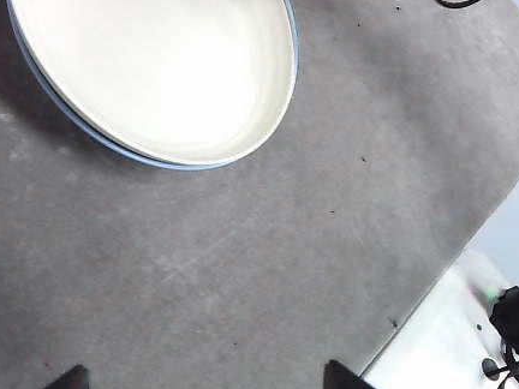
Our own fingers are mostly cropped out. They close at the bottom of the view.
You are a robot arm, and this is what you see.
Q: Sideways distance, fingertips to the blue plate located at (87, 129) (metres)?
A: 0.08 metres left
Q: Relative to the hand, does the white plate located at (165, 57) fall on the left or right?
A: left
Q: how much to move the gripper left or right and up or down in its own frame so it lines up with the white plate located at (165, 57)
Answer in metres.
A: 0.03 metres left / 0.06 metres up
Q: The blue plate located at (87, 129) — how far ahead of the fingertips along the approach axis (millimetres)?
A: 238 millimetres
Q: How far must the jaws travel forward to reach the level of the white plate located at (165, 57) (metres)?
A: 0.31 metres
